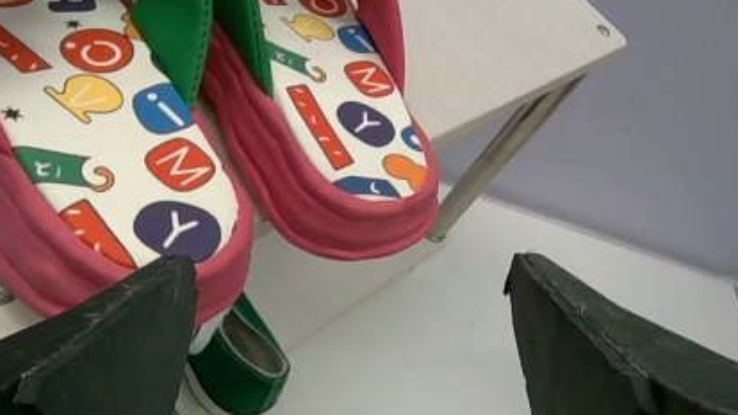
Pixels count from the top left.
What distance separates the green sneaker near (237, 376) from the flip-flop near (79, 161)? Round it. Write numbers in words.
Twenty-nine centimetres
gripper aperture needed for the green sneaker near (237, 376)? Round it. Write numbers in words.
Seven centimetres
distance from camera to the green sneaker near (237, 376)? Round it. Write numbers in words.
Forty-eight centimetres
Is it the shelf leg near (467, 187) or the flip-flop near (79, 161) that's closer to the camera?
The flip-flop
